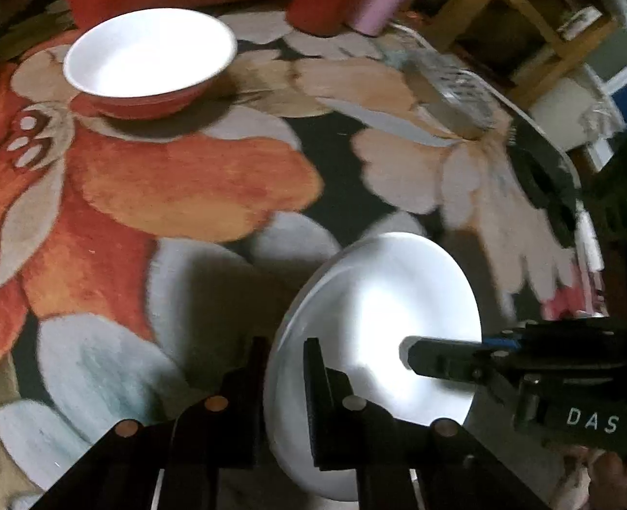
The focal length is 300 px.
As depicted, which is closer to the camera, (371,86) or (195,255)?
(195,255)

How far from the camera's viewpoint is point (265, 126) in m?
0.197

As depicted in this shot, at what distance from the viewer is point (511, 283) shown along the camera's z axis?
0.855 feet

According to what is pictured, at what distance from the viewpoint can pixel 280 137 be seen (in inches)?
7.82

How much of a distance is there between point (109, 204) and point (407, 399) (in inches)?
7.70

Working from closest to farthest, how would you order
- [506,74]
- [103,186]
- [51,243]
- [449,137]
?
1. [51,243]
2. [103,186]
3. [449,137]
4. [506,74]

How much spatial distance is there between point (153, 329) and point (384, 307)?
0.114 m

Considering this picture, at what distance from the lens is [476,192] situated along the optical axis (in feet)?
0.920

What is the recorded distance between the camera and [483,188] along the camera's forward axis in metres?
0.291

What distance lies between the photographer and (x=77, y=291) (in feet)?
0.386

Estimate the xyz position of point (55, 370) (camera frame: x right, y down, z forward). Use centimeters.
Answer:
(-12.9, 5.7, 10.0)

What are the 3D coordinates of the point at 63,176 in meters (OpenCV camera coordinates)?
(-0.149, -0.051, 0.130)

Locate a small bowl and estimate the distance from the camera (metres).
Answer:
(377, 316), 0.141 metres

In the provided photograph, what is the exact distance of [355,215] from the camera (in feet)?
0.659

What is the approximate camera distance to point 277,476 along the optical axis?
12.7 centimetres

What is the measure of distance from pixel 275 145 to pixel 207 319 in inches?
4.84

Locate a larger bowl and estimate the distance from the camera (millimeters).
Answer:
(148, 57), 155 millimeters

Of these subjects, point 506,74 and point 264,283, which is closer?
point 264,283

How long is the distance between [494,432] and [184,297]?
0.893 feet
